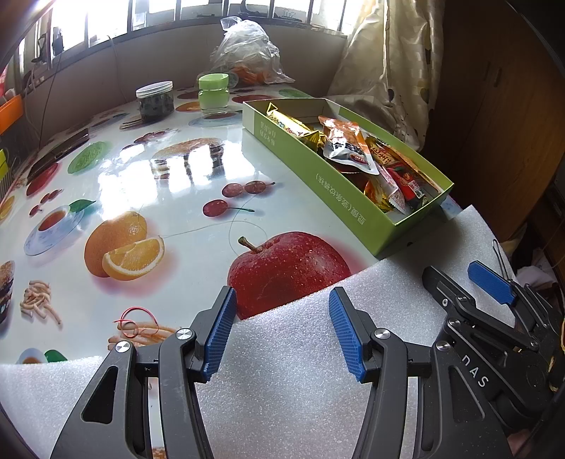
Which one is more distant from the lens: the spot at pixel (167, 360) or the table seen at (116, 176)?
The table seen at (116, 176)

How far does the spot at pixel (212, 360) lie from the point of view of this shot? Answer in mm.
Roughly 68mm

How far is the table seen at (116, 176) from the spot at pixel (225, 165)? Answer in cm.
Roughly 13.1cm

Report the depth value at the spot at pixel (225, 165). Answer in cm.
Roughly 20.9cm

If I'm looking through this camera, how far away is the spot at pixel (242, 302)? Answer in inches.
Roughly 4.9in

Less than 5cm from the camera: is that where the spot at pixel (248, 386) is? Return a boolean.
False

